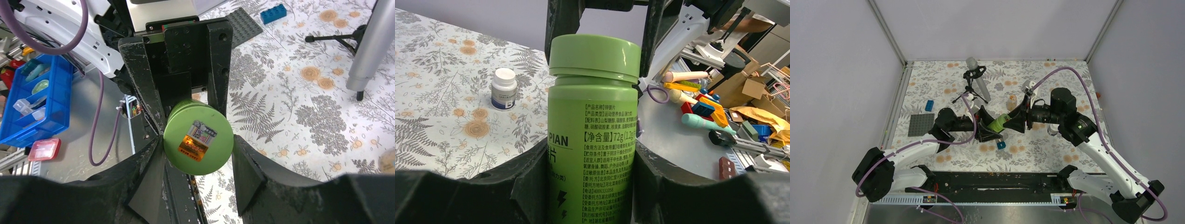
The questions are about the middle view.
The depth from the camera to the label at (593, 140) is 0.090 metres.
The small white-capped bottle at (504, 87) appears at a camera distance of 0.410 metres.
